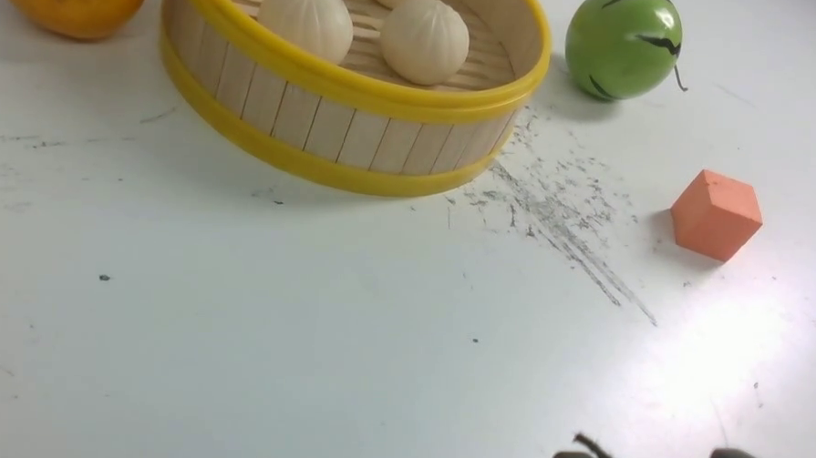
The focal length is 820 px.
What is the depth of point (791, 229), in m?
0.560
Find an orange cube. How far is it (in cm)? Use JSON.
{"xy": [716, 212], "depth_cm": 48.6}
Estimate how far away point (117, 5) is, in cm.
43.3
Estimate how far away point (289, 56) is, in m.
0.397
